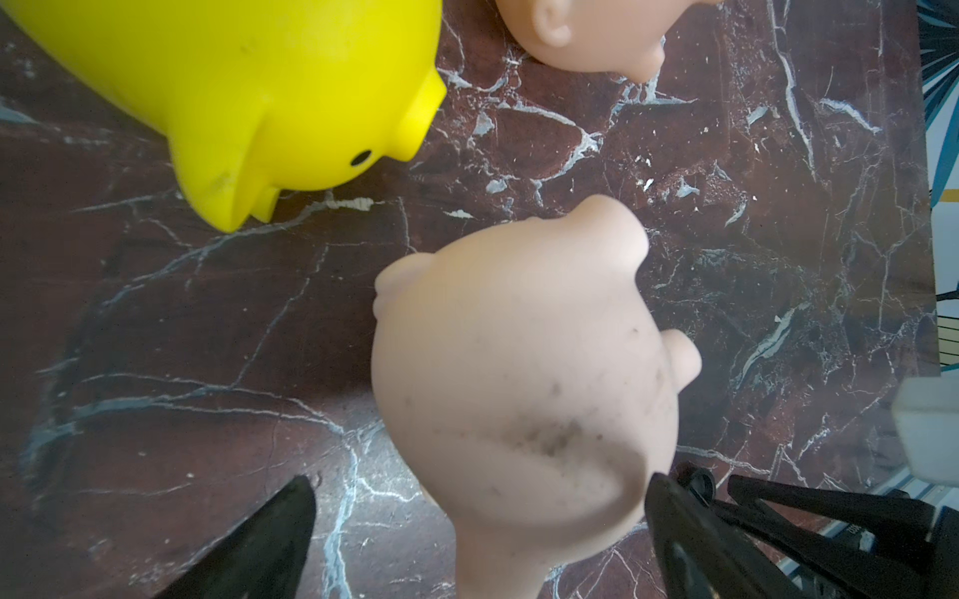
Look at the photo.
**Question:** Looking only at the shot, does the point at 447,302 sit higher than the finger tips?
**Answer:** yes

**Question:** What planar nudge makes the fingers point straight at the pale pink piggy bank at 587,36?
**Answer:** 4.8 cm to the right, 11.8 cm up

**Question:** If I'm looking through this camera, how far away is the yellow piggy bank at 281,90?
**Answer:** 7.7 cm

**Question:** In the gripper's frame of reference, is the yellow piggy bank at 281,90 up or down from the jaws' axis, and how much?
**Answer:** 9.3 cm up

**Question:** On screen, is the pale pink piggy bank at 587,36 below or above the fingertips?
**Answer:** above

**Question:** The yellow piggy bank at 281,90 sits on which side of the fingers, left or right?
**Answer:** left

